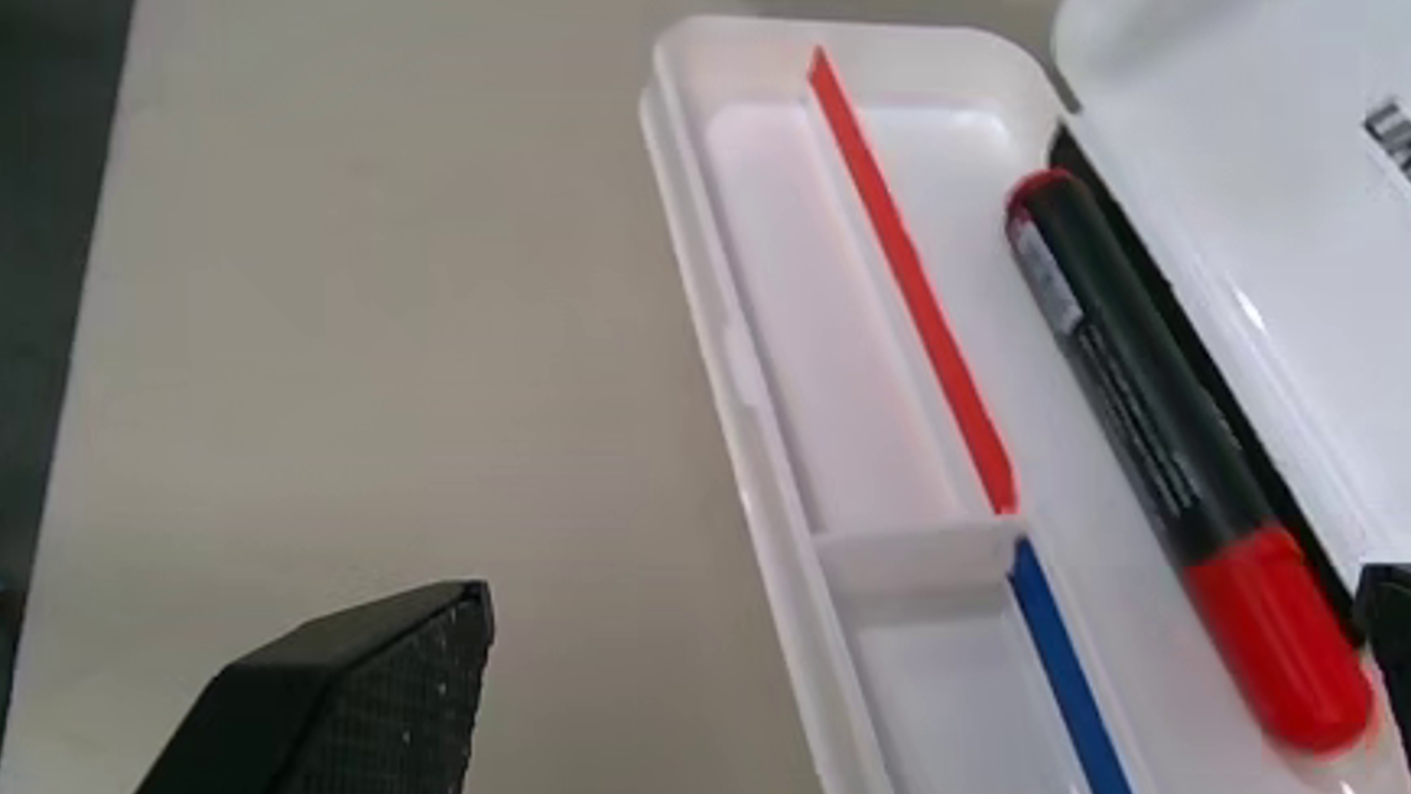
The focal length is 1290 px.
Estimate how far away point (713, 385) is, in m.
0.234
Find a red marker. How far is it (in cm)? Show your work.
Pixel: (1188, 466)
Edges: (1136, 492), (1234, 440)
Span in the image = √((1234 - 1136)² + (492 - 440)²) = 111 px
Physical span ≈ 1.9 cm
Distance from the camera = focal length × physical span / span in the image = 1290 × 1.9 / 111 = 22.1 cm
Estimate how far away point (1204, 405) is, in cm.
23.3
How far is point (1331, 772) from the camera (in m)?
0.204
